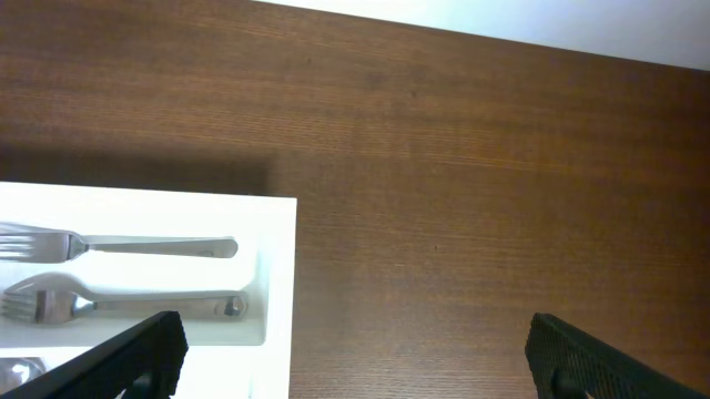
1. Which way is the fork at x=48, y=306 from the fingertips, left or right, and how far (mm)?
Should be 249 mm left.
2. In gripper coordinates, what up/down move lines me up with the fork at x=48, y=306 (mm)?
It's 130 mm down.
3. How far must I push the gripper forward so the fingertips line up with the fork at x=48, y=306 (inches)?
Approximately 6.1 in.
